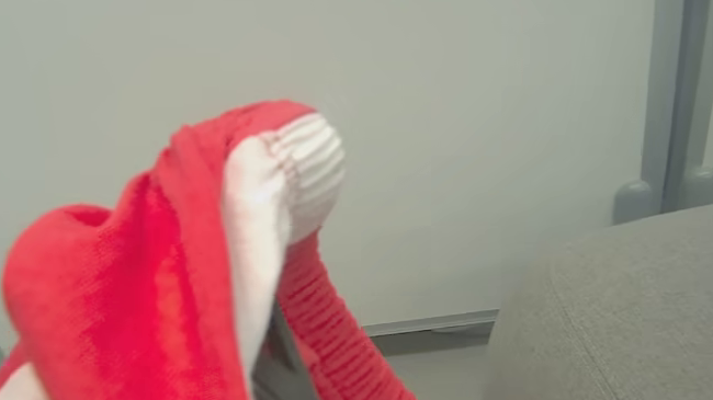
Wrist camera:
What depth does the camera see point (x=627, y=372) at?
0.338 m.
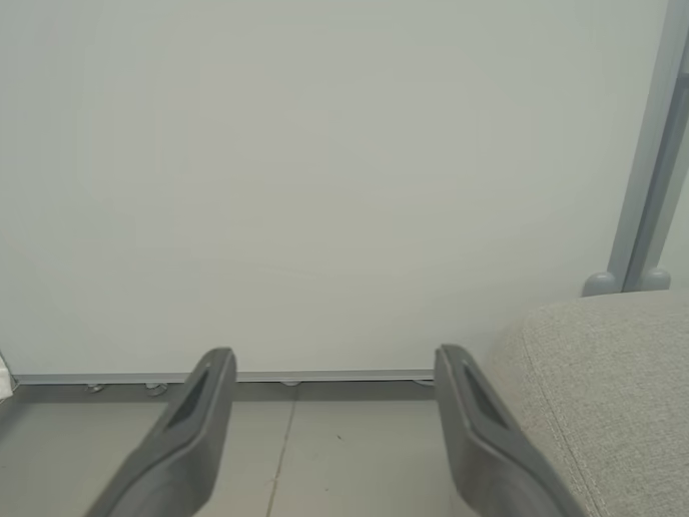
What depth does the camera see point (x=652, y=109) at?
0.616 m.
